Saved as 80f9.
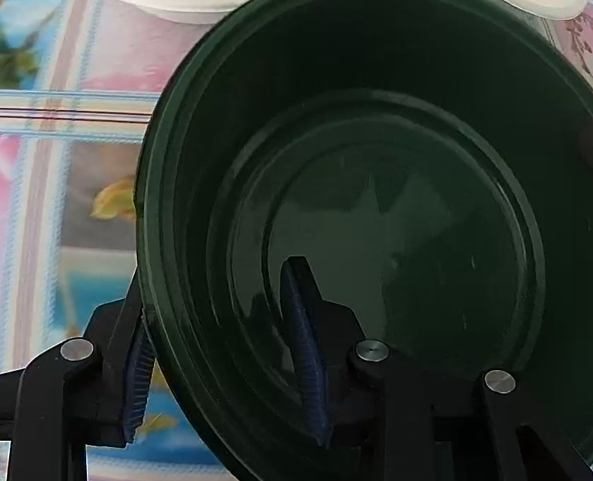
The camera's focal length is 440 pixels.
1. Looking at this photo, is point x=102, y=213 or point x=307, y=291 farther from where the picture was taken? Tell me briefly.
Looks like point x=102, y=213.
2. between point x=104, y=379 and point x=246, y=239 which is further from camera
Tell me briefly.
Point x=246, y=239 is farther.
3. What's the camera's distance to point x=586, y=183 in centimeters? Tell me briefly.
The camera is 15.0 centimeters from point x=586, y=183.
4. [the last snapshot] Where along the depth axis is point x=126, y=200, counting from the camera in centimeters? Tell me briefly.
Approximately 15.4 centimeters.
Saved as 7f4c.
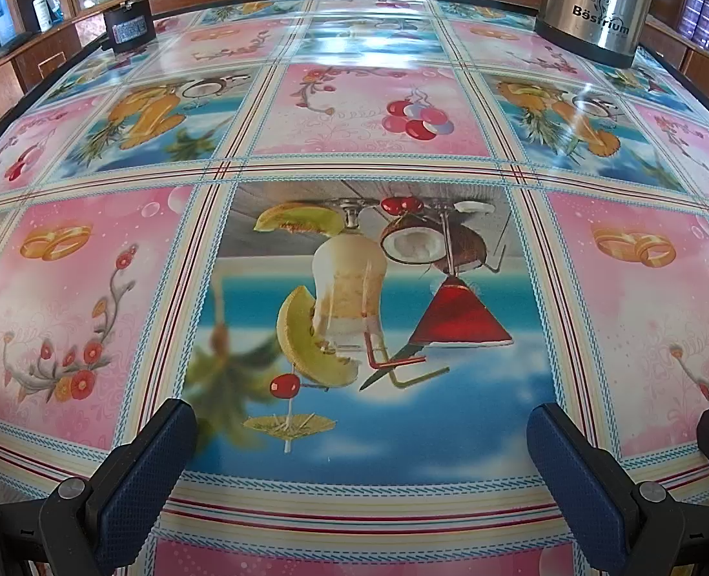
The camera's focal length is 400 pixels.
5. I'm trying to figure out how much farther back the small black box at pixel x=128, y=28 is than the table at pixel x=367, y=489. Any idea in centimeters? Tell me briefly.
22.4 centimeters behind.
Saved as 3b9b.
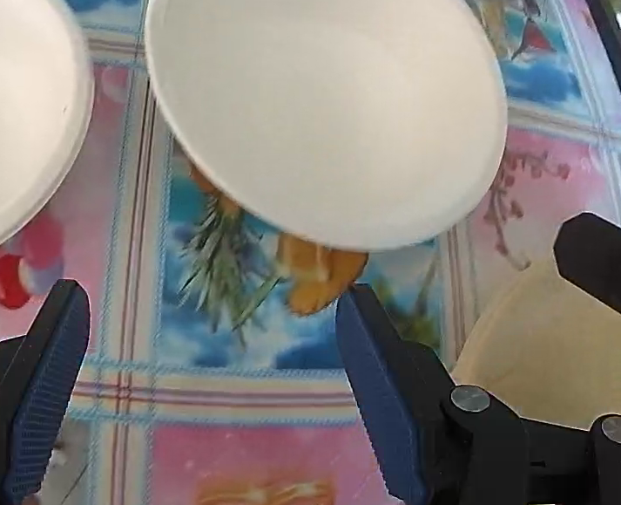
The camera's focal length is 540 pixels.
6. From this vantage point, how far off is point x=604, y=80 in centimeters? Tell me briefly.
The camera is 33.5 centimeters from point x=604, y=80.
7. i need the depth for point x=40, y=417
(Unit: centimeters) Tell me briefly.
Approximately 8.2 centimeters.
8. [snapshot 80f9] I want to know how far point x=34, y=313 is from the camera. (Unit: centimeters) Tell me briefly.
Approximately 13.9 centimeters.
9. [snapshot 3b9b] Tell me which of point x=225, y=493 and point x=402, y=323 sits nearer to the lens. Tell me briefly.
Looks like point x=225, y=493.
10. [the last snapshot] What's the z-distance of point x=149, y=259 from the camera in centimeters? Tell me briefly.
Approximately 19.4 centimeters.
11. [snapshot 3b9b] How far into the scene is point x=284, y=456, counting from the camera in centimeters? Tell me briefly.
It's 19.4 centimeters away.
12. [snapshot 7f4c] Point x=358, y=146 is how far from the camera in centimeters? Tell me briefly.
I'd say 18.9 centimeters.
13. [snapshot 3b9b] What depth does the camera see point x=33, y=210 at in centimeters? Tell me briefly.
It's about 14.1 centimeters away.
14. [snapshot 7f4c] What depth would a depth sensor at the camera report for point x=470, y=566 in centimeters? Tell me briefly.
8.3 centimeters from the camera.
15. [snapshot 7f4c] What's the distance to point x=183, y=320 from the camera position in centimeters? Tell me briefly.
The depth is 13.1 centimeters.
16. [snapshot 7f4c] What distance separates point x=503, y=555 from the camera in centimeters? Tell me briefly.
Somewhere near 8.4 centimeters.
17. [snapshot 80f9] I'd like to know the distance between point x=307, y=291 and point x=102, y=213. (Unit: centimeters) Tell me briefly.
approx 8.9 centimeters
